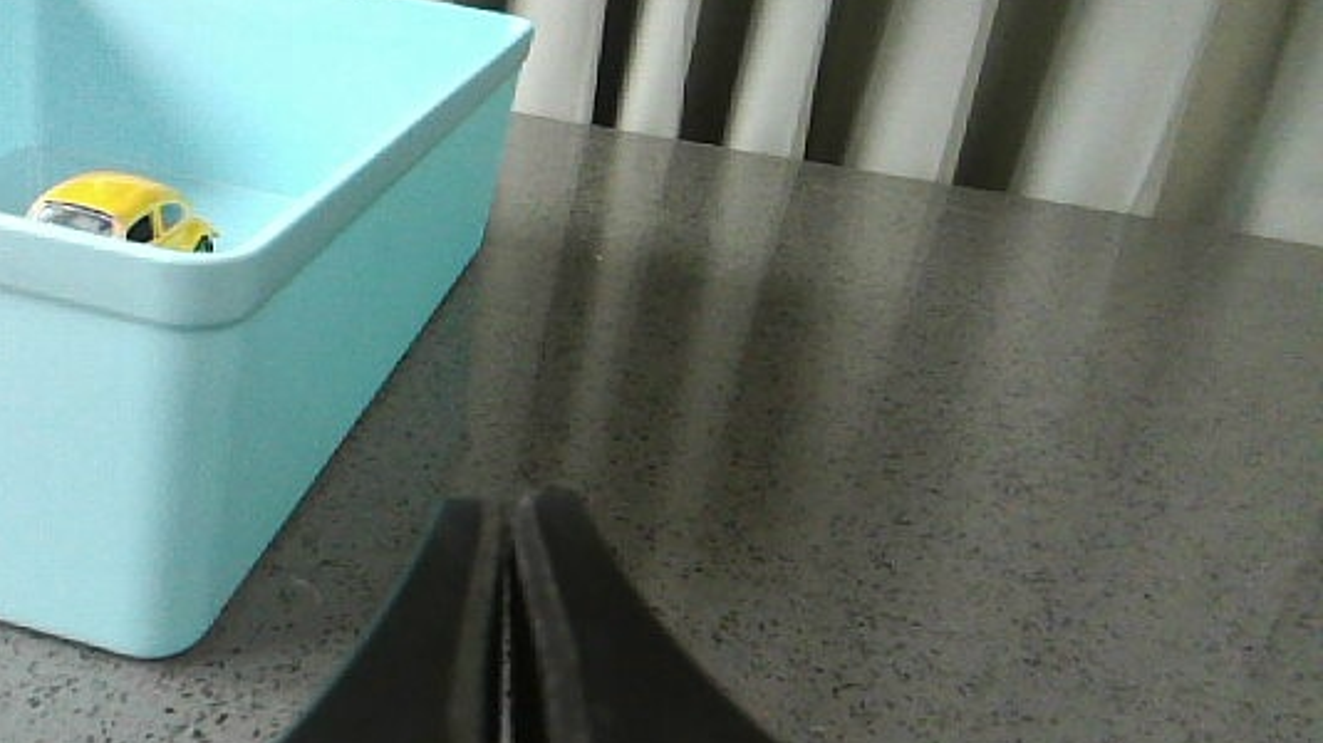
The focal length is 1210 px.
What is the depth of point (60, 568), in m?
0.260
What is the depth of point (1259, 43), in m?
0.727
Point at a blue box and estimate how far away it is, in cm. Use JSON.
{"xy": [38, 447], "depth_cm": 24.7}
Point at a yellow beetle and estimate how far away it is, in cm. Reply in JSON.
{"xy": [125, 211], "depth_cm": 40.3}
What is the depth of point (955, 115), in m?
0.752
